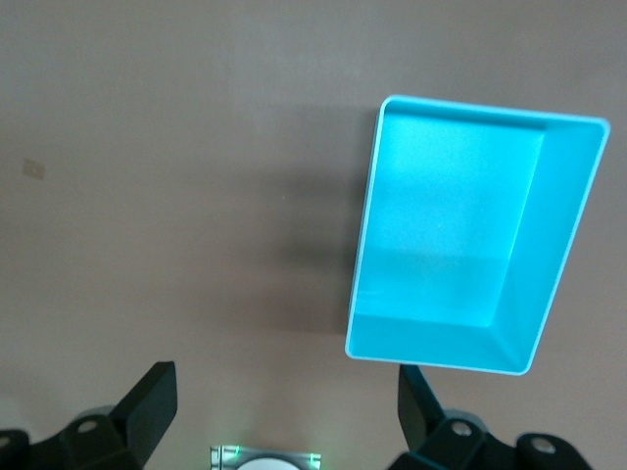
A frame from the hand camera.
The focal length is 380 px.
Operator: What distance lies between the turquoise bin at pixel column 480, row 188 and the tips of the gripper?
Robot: 441mm
